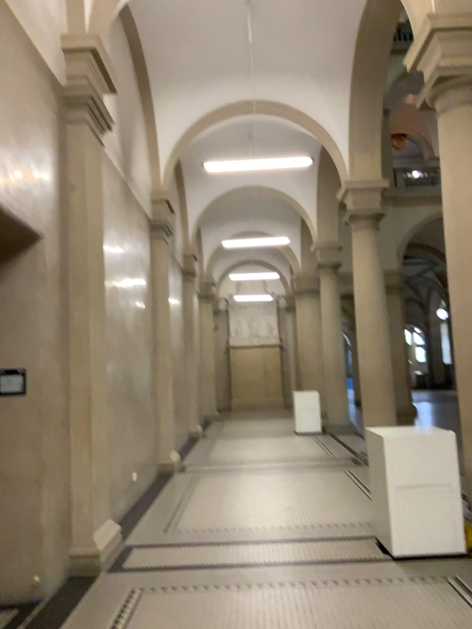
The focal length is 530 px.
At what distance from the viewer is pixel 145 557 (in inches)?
172

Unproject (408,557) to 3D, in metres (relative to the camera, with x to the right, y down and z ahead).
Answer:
(1.37, 1.96, 4.21)

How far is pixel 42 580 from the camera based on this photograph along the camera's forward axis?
12.7 ft

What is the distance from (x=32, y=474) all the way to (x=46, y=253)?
170 centimetres

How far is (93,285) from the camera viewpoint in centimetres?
482

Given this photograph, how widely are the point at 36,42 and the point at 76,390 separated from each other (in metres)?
2.82

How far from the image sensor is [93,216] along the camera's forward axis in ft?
16.2

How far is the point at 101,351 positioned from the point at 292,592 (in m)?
2.59

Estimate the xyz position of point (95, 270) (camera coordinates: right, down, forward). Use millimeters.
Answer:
(-1304, -392, 4867)

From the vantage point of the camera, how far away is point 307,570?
4.05 meters

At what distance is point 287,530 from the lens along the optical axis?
4789 millimetres

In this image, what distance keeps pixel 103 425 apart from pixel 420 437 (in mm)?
2815

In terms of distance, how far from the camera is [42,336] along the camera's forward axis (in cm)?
409

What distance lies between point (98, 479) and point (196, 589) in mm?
1425

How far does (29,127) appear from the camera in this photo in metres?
3.96

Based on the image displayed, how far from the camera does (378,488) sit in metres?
4.46

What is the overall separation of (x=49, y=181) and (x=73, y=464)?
237 centimetres

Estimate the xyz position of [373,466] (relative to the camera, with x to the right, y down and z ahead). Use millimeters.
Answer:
(1170, 1320, 4508)
